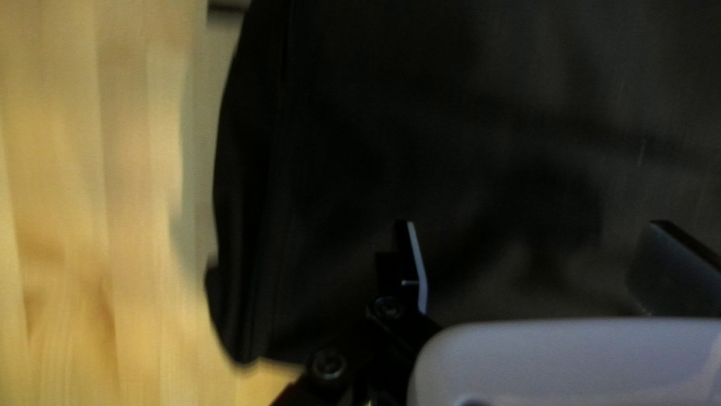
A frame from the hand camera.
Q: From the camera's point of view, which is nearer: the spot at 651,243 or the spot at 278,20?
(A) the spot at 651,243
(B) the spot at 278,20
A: A
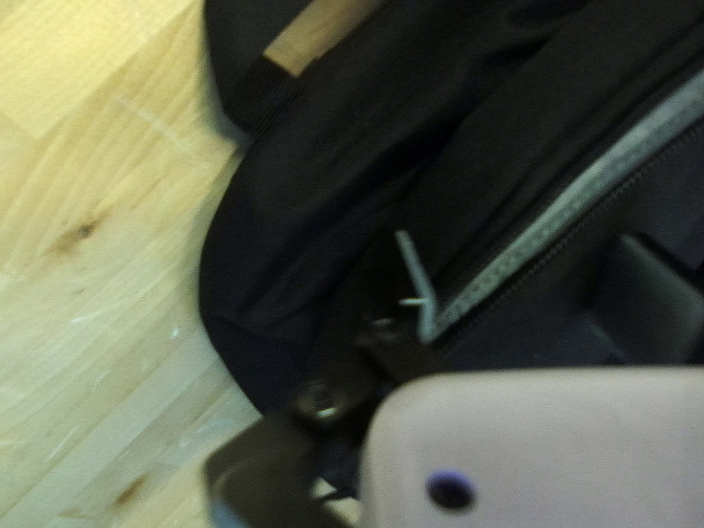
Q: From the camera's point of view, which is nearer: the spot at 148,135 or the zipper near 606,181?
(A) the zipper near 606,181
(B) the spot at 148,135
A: A
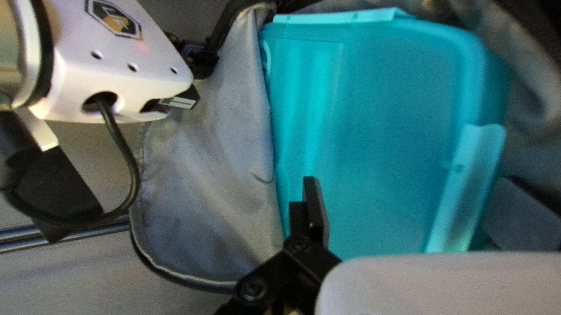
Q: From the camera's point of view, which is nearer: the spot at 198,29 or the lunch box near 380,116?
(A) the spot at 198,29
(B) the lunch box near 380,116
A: B
